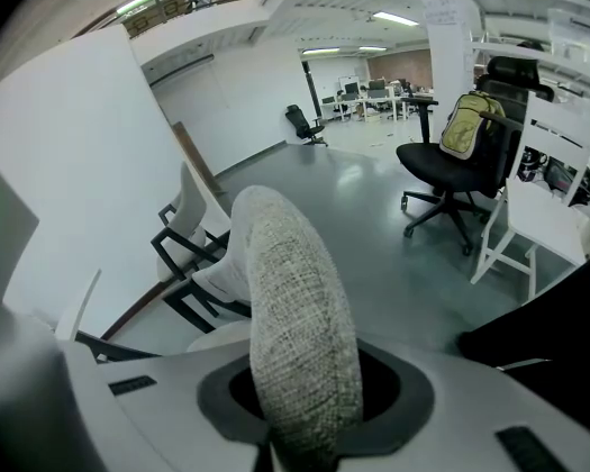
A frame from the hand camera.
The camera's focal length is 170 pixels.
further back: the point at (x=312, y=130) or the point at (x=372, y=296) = the point at (x=312, y=130)
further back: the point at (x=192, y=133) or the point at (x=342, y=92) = the point at (x=342, y=92)
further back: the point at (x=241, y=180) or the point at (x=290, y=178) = the point at (x=241, y=180)
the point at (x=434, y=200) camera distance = 88 centimetres
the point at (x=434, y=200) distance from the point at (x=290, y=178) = 175 centimetres
